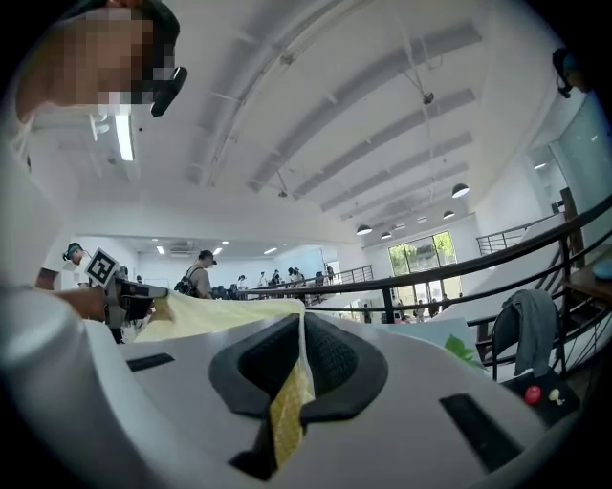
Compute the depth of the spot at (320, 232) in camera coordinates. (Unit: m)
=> 5.32
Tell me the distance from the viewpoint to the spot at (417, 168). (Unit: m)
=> 3.52
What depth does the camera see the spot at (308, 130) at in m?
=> 2.31
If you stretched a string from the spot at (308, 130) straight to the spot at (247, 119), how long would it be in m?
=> 1.14
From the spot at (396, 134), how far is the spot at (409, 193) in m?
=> 2.72
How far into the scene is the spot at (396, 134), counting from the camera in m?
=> 2.42
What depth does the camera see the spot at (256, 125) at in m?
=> 2.08
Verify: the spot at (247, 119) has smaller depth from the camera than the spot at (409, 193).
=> yes
